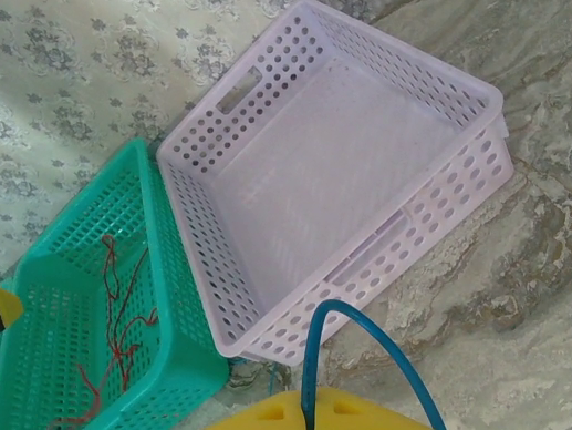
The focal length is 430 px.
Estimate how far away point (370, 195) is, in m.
0.40
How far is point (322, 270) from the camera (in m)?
0.28
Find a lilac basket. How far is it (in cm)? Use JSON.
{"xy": [414, 51], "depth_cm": 32.7}
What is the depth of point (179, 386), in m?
0.35
